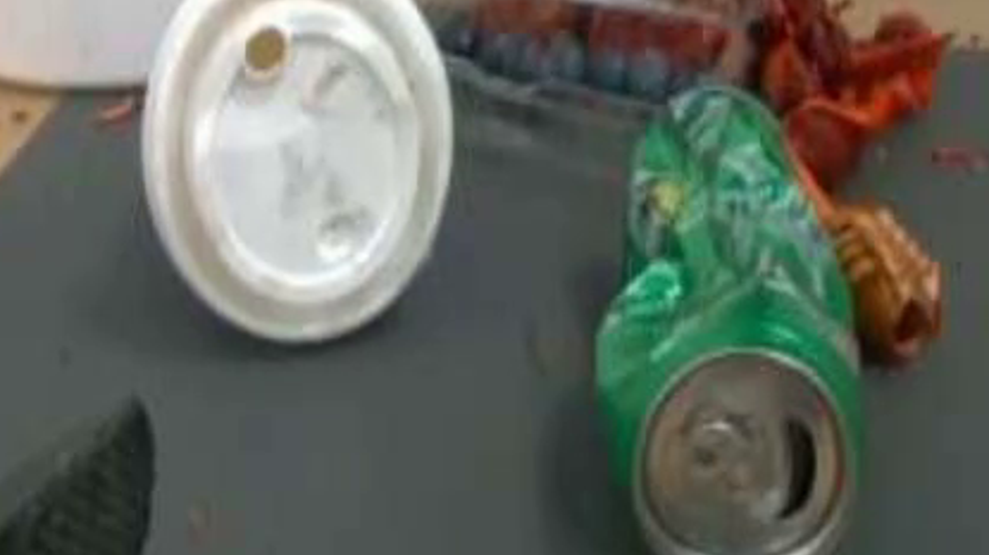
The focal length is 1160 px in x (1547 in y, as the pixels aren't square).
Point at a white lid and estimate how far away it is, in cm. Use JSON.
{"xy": [296, 98], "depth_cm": 33.4}
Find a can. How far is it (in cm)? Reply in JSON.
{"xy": [725, 344], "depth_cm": 26.7}
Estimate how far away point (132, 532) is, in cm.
11.0
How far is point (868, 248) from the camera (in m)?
0.369
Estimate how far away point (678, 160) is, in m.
0.373
